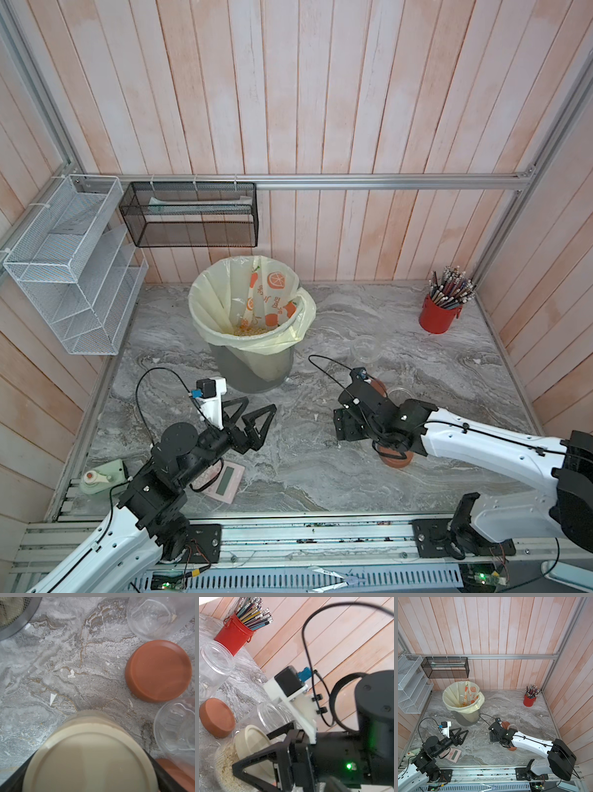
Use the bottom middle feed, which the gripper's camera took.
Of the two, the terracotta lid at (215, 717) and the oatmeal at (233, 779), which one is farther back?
The terracotta lid, I'd say.

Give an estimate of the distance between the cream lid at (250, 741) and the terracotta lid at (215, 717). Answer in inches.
The distance is about 5.1in.

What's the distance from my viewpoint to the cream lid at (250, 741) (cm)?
Depth: 30.4cm.

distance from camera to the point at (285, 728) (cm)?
Around 33.1cm.

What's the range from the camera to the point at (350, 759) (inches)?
About 10.8in.

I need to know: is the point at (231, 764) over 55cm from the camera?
No.

